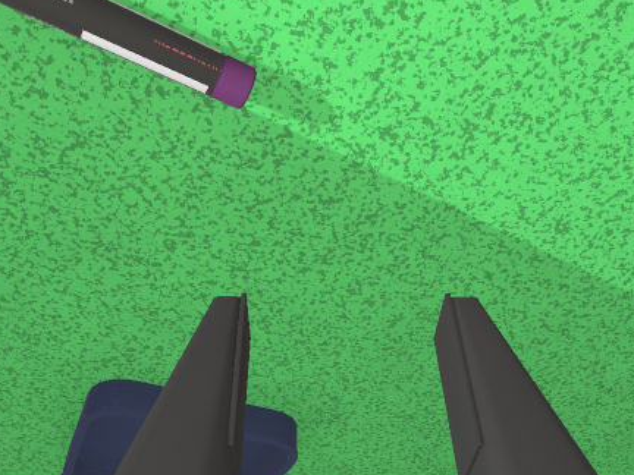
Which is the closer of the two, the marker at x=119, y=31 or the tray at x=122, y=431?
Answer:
the marker
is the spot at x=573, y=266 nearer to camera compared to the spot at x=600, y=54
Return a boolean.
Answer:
false
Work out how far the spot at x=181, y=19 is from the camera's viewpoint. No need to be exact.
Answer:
~23 centimeters
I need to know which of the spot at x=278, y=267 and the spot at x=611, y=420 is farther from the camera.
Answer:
the spot at x=611, y=420
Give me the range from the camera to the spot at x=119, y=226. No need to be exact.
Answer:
~30 centimeters
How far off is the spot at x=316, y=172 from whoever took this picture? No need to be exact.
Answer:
~28 centimeters
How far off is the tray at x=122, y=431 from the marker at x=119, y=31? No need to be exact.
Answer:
~31 centimeters
